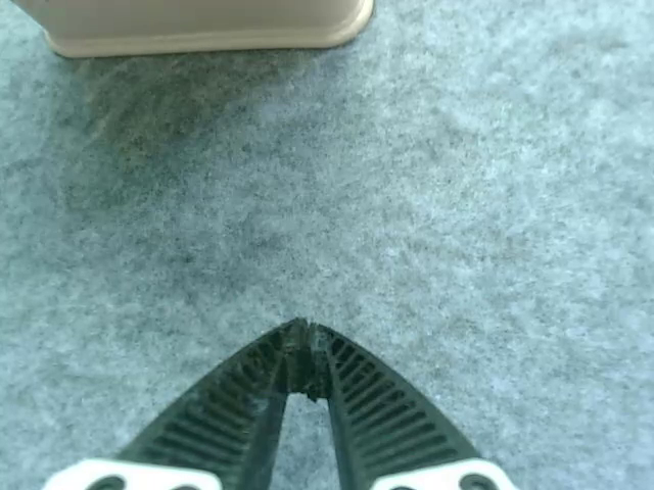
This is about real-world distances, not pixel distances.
The distance separating pixel <126, 117> and pixel <290, 65> is roughly 6.9 centimetres.
Checking pixel <289, 472> against pixel <218, 190>, the one with less depth is pixel <289, 472>.
From where the picture was taken, pixel <290, 65> is about 18.0 centimetres away.
The camera sees pixel <546, 15> at a depth of 16.9 centimetres.
